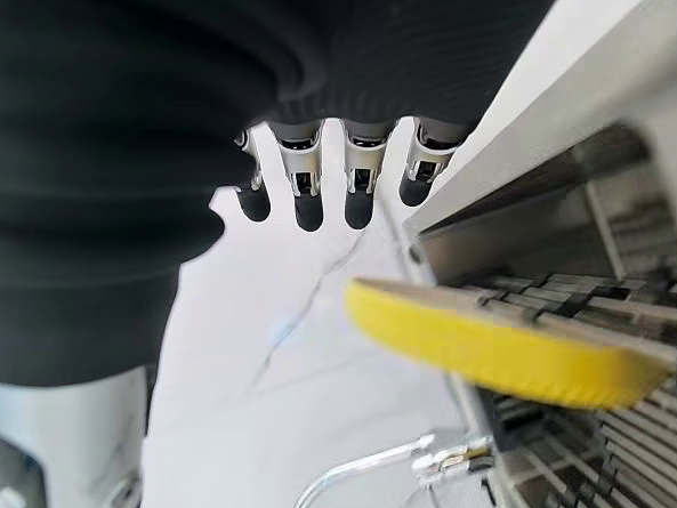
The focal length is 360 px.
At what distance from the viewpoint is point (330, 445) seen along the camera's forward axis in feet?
1.915

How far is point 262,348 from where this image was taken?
1.924 ft

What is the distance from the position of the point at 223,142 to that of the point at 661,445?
365mm

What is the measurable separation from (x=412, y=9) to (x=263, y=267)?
54.4cm

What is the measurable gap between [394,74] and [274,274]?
20.60 inches

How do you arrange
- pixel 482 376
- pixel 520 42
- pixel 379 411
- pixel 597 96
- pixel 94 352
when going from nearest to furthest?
1. pixel 94 352
2. pixel 520 42
3. pixel 597 96
4. pixel 482 376
5. pixel 379 411

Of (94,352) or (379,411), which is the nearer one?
(94,352)

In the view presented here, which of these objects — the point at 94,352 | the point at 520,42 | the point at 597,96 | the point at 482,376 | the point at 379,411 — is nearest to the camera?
the point at 94,352

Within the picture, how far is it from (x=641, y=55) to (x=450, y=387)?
1.853ft

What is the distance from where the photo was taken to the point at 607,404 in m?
0.177

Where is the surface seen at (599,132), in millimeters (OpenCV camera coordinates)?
(84, -39, 120)

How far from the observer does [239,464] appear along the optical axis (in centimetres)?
58.5

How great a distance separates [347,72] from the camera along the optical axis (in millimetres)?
80

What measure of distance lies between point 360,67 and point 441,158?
7.3cm

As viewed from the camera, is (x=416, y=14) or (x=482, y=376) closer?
(x=416, y=14)

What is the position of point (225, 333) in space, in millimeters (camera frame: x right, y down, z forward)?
(-187, 134, 587)

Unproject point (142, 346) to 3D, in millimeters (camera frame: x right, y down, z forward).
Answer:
(-34, 16, 61)

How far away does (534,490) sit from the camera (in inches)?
15.76

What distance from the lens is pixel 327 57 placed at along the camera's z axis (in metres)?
0.070

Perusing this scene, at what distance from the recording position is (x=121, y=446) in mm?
62

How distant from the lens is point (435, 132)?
124 millimetres

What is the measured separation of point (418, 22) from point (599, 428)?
15.69 inches

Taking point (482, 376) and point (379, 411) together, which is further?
point (379, 411)
